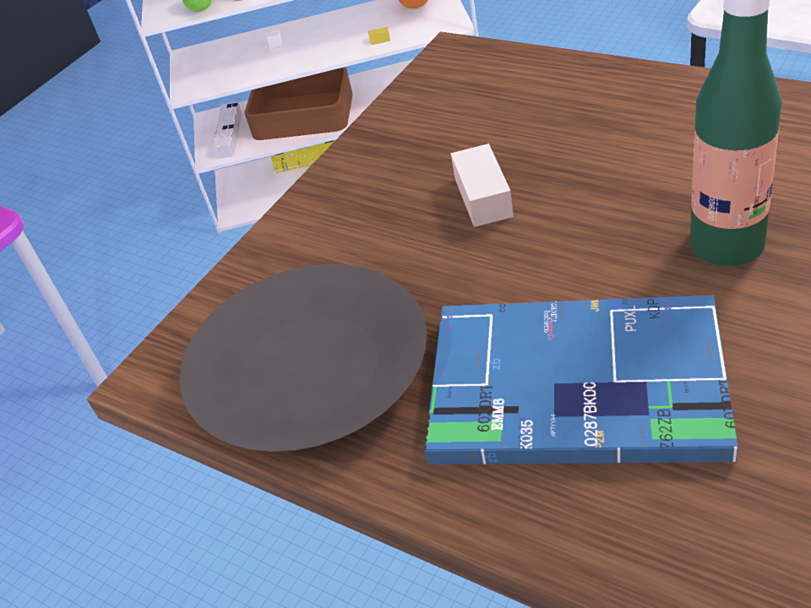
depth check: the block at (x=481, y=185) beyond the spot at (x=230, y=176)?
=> no
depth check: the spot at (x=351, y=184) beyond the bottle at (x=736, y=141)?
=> yes
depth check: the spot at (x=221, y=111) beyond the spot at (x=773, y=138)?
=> yes
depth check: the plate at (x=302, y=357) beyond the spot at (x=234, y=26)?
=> no
